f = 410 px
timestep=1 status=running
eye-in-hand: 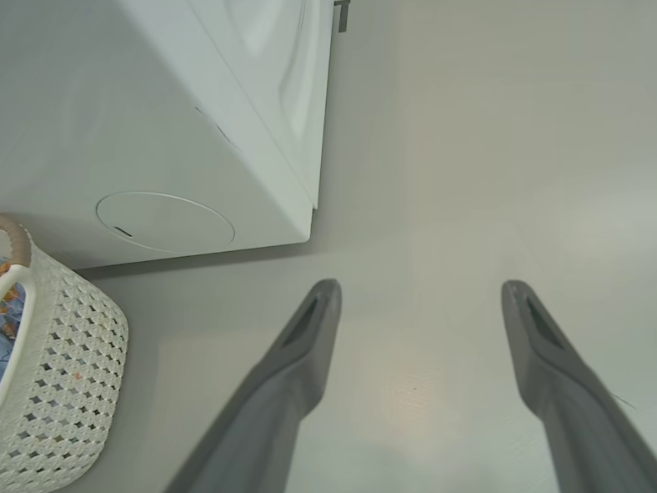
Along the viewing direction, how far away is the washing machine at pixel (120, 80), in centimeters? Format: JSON {"answer_cm": 26.5}
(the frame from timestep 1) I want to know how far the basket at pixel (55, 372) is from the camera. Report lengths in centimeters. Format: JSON {"answer_cm": 34.9}
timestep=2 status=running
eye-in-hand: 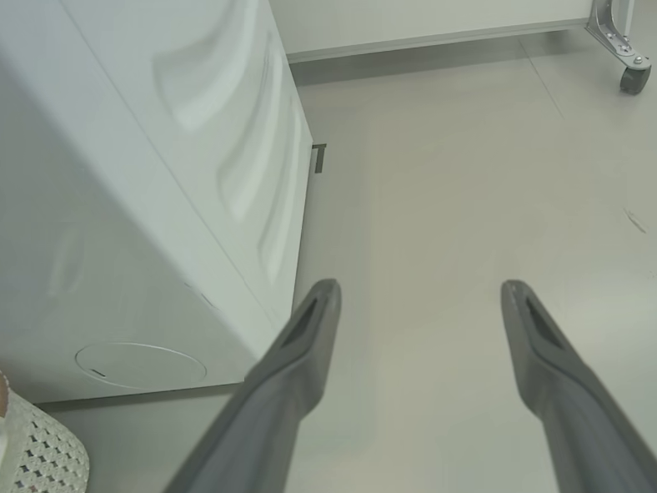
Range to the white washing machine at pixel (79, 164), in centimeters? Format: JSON {"answer_cm": 23.7}
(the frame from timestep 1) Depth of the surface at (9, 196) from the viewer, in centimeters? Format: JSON {"answer_cm": 36.6}
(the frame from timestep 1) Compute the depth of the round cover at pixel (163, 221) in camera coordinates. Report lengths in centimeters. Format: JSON {"answer_cm": 39.4}
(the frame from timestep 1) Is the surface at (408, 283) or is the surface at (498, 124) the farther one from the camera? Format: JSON {"answer": "surface at (498, 124)"}
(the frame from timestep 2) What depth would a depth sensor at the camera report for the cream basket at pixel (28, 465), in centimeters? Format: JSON {"answer_cm": 35.9}
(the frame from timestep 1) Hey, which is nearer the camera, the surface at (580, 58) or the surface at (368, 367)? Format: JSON {"answer": "surface at (368, 367)"}
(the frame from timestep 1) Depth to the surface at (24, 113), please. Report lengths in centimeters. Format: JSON {"answer_cm": 29.0}
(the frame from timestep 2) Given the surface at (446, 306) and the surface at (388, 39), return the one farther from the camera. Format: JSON {"answer": "surface at (388, 39)"}
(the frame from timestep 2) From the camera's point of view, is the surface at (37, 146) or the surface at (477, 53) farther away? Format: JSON {"answer": "surface at (477, 53)"}
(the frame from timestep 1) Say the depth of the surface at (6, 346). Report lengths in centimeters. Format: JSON {"answer_cm": 40.5}
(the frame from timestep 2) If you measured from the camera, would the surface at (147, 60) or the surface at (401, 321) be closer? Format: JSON {"answer": "surface at (147, 60)"}
